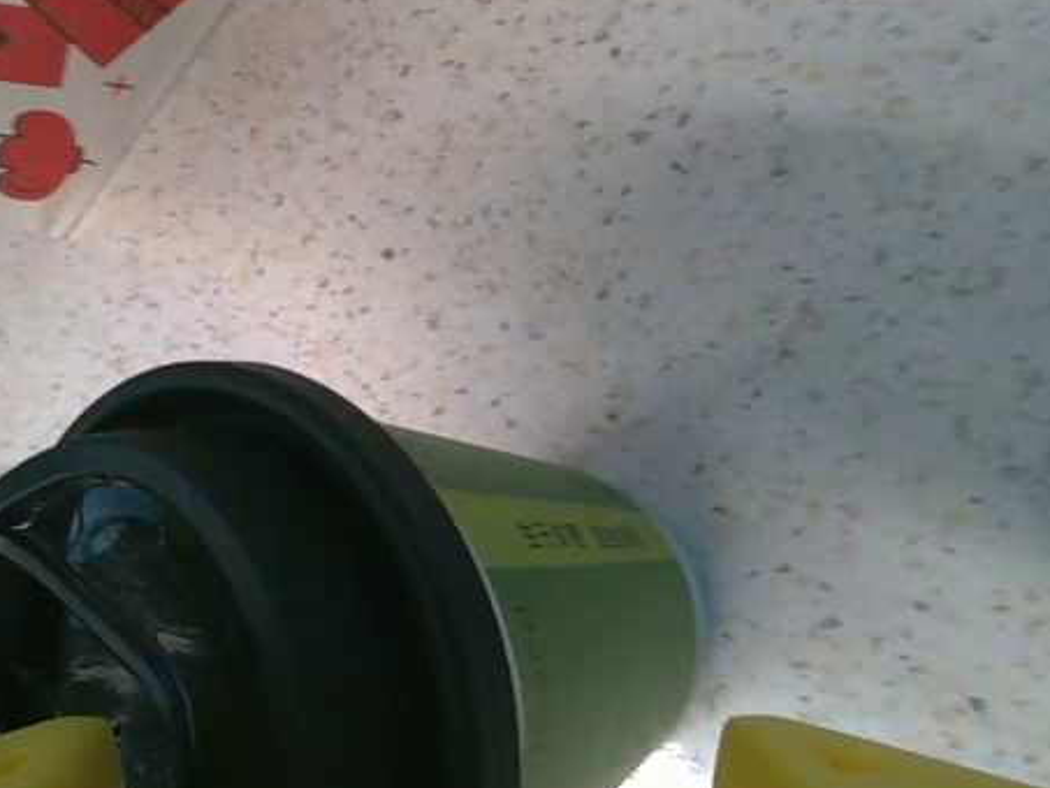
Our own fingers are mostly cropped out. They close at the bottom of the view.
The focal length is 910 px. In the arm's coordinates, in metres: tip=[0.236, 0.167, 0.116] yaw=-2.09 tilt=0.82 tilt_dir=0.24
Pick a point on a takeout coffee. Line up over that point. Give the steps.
Takeout coffee: at (562, 578)
Going straight down, the gripper lands at: (415, 761)
Gap right in the picture ≈ 0.001 m
Gap up in the picture ≈ 0.017 m
Picture right, in the arm's axes = (cos(yaw), sin(yaw)) = (cos(-2.09), sin(-2.09)) = (-0.496, -0.868)
Picture up, in the arm's axes = (-sin(yaw), cos(yaw)) = (0.868, -0.496)
Move = gap right * picture right + gap up * picture up = 0.001 * (-0.496, -0.868) + 0.017 * (0.868, -0.496) = (0.014, -0.009) m
New position = tip + move = (0.236, 0.167) + (0.014, -0.009) = (0.250, 0.158) m
Distance to move = sqrt(0.014^2 + (-0.009)^2) = 0.017 m
Lined up to begin with (within 0.02 m)? 0.017 < 0.02, so yes
